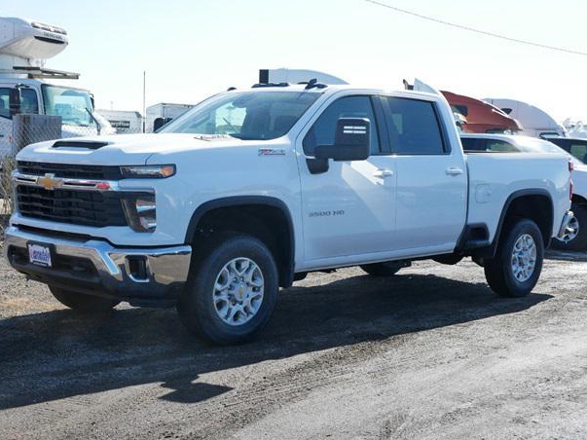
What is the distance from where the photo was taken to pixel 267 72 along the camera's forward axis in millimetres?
9015

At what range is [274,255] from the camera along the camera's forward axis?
6.91m

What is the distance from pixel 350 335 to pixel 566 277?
15.4 ft

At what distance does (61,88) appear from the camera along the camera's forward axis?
54.4ft

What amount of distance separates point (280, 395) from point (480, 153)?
4296 mm

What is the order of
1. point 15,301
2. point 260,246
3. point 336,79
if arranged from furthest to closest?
point 336,79 → point 15,301 → point 260,246

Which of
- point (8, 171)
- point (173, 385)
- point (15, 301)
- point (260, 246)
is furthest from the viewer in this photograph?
point (8, 171)

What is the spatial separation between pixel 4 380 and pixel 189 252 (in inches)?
58.1

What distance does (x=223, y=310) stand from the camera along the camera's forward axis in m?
6.38

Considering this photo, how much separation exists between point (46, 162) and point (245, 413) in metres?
2.59

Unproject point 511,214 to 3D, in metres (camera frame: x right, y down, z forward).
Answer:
(2.32, -0.06, 9.13)

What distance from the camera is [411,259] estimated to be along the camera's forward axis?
808 centimetres

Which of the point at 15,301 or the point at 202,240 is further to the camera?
the point at 15,301

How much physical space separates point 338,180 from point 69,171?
2157 mm

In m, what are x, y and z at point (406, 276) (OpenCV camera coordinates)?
(1.39, 0.70, 10.51)

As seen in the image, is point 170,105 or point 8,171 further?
point 170,105

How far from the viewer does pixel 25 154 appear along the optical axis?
6.66 metres

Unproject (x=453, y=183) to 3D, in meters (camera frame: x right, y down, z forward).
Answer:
(1.51, -0.34, 8.08)

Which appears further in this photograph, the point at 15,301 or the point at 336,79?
the point at 336,79

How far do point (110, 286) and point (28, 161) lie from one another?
1388 millimetres

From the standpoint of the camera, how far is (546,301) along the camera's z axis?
9.01m

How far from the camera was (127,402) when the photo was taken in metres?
5.09

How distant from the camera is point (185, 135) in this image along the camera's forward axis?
6.89 metres
